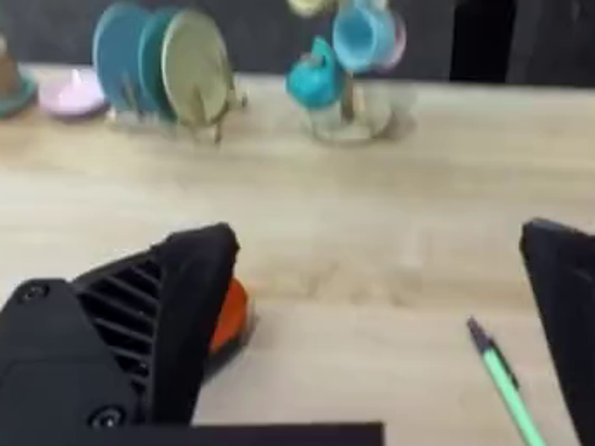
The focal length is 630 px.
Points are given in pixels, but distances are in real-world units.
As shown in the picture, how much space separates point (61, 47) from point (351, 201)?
2301mm

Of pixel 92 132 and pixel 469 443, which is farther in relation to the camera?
pixel 92 132

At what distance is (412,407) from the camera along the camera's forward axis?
0.458 meters

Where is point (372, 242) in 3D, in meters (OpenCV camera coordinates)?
(0.068, 0.018, 0.564)

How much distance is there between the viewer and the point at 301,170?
2.087ft

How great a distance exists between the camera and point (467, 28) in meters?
1.479

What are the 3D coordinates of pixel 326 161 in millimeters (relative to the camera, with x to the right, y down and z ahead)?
(30, -63, 641)

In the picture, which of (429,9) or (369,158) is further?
(429,9)

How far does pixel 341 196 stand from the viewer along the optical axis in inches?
23.87

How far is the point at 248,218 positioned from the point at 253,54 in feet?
6.429

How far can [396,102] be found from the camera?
0.697m

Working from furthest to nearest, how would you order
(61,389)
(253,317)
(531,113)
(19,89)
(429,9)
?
1. (429,9)
2. (19,89)
3. (531,113)
4. (253,317)
5. (61,389)

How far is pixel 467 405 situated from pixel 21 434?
0.393m

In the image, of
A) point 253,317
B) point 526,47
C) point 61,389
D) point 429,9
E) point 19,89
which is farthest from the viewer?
point 429,9

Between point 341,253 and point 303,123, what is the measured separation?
7.14 inches

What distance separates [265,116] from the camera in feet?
2.300

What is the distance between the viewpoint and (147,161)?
666 millimetres

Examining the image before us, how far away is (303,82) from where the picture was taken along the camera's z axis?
0.609 meters

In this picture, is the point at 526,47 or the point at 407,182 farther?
the point at 526,47

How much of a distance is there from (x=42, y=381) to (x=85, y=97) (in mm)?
658

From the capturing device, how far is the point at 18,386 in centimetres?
12.3

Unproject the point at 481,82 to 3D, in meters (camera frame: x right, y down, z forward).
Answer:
(0.474, -0.364, 1.572)

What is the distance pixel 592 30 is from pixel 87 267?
6.941 feet
